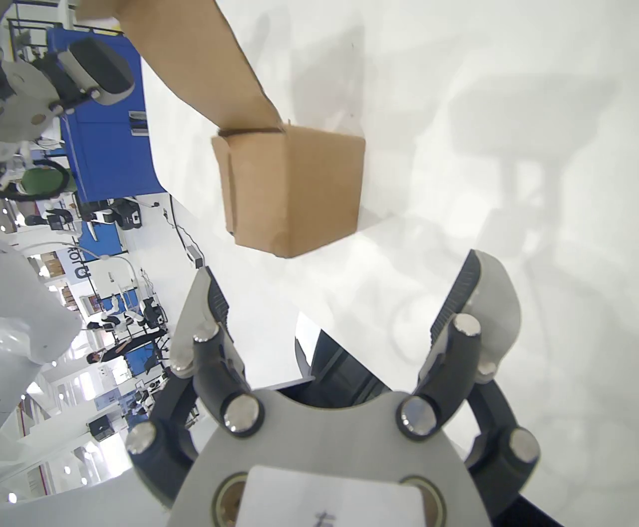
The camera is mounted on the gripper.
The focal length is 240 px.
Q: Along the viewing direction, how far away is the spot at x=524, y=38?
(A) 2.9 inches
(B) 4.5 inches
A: B
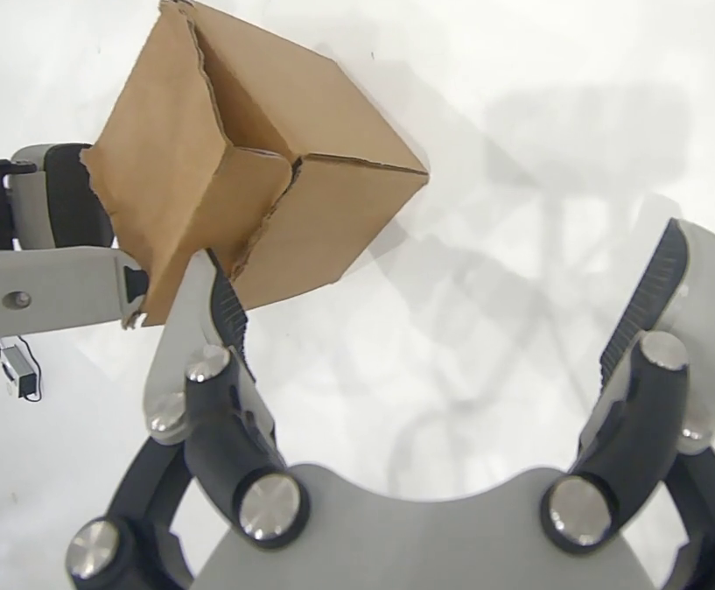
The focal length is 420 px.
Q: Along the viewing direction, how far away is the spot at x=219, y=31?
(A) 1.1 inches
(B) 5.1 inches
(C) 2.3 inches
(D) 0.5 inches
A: B
